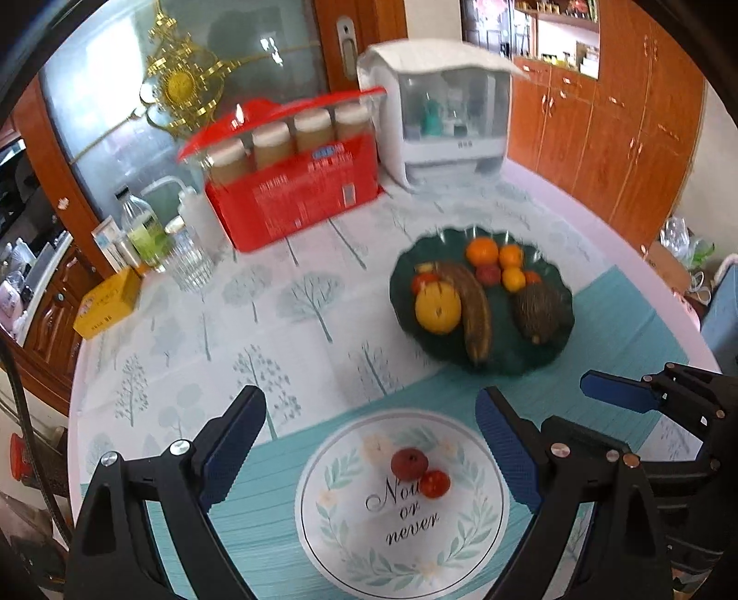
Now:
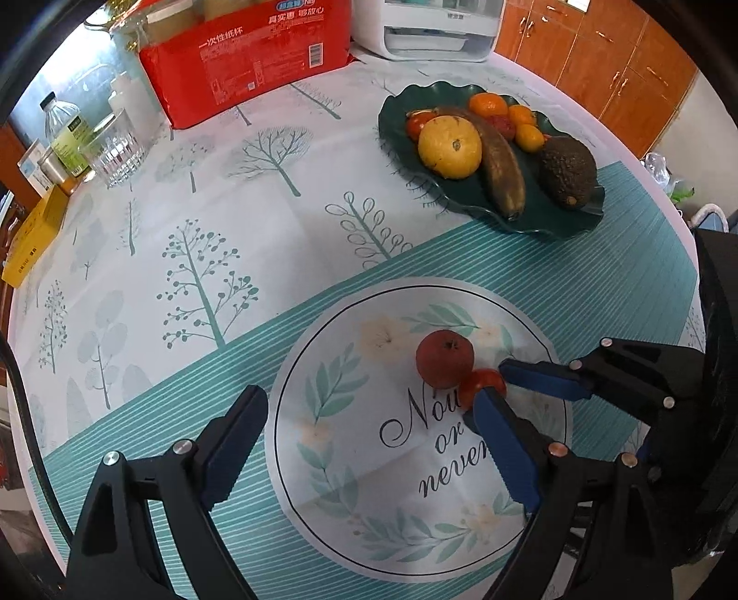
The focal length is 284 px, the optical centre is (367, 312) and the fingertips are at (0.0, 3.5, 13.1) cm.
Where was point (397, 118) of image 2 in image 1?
[407, 272]
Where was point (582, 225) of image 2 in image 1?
[545, 358]
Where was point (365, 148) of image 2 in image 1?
[381, 302]
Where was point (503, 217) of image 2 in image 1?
[471, 364]
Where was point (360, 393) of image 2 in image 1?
[357, 477]
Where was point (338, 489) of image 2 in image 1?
[335, 532]
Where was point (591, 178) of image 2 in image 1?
[553, 317]
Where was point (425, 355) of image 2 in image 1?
[397, 461]
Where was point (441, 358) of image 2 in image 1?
[406, 464]
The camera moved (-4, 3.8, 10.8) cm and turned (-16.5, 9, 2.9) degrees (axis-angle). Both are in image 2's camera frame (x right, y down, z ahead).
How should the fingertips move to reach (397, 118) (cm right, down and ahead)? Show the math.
Same point in image 1: (407, 272)
Lens distortion: too large to triangulate
Depth ≈ 22.7 cm
Right of the camera ≈ 2.9 cm
Down from the camera ≈ -18.8 cm
From the fingertips = (right, down, depth) - fingertips = (2.9, -18.8, 22.7) - (0.0, 3.5, 13.1) = (2.9, -22.3, 9.6) cm
If I closed now, would that point be between the fingertips? no
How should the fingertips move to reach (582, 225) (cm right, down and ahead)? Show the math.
Same point in image 1: (545, 358)
Lens distortion: too large to triangulate
Depth ≈ 18.6 cm
Right of the camera ≈ 18.7 cm
Down from the camera ≈ -7.6 cm
From the fingertips = (right, down, depth) - fingertips = (18.7, -7.6, 18.6) - (0.0, 3.5, 13.1) = (18.7, -11.1, 5.5) cm
If I closed now, would that point be between the fingertips? no
